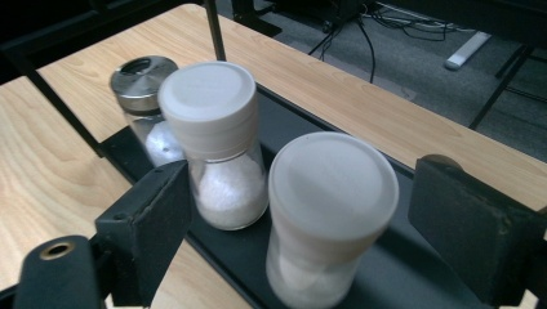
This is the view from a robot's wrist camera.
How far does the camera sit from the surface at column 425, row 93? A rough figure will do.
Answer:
~1338 millimetres
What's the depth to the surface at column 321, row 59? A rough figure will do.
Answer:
~1542 millimetres
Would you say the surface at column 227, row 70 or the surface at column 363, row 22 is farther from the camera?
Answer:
the surface at column 363, row 22
